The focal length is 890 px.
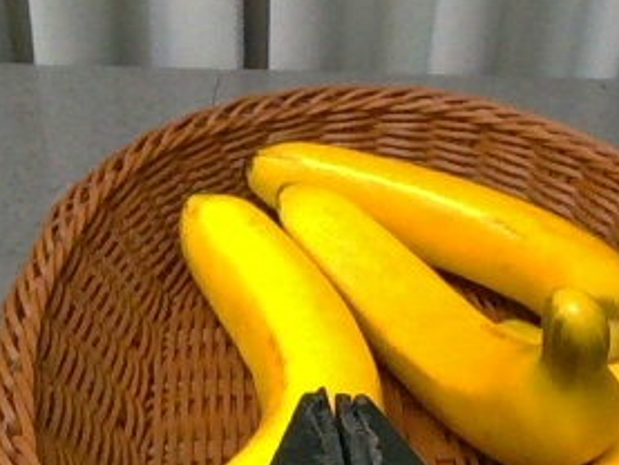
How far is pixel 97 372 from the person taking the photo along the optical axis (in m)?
0.31

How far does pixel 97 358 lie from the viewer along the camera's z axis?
1.039ft

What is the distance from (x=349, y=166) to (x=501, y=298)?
3.47 inches

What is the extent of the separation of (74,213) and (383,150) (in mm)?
166

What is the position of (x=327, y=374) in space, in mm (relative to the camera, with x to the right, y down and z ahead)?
(5, 47, 296)

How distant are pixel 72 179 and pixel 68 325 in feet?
0.66

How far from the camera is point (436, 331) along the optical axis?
320 millimetres

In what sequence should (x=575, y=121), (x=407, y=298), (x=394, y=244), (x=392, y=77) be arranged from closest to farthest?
1. (x=407, y=298)
2. (x=394, y=244)
3. (x=575, y=121)
4. (x=392, y=77)

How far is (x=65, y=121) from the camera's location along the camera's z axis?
555mm

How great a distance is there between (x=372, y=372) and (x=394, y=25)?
420 millimetres

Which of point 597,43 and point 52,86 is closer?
point 52,86

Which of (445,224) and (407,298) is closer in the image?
(407,298)

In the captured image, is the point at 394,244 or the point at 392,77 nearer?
the point at 394,244

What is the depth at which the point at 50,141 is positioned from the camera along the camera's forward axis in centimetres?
53.2

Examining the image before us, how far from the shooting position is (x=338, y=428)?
0.294ft

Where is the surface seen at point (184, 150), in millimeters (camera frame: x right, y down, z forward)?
(-57, -37, 403)

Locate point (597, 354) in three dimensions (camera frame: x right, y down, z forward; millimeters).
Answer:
(76, 32, 243)

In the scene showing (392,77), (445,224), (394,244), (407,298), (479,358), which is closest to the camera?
(479,358)

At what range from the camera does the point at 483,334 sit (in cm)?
31.4

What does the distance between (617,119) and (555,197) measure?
0.692 feet

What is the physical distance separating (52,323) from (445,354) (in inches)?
5.28

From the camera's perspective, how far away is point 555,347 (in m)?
0.24

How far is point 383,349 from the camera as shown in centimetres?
33.0
